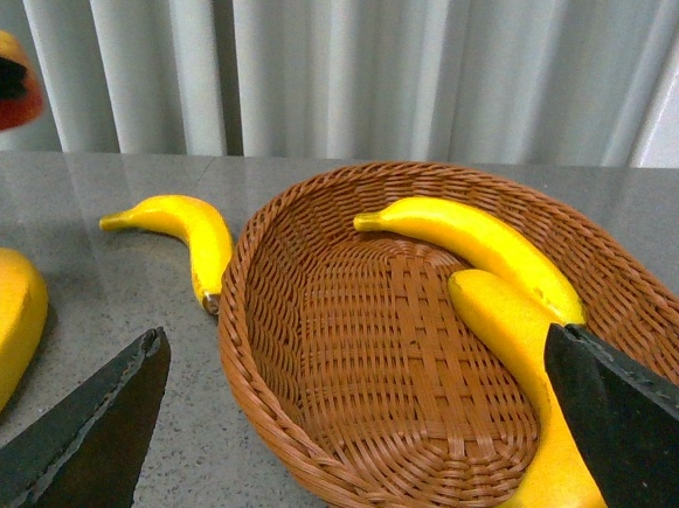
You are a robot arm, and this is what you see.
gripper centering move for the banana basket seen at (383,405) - Right 3.6 cm; down 14.9 cm.
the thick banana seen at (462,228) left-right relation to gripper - Right.
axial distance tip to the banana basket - 10.5 cm.
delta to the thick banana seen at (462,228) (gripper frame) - Right 11.6 cm; down 11.4 cm; forward 25.0 cm.
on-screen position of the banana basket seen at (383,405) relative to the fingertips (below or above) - Below.
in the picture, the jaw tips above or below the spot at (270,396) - Above.
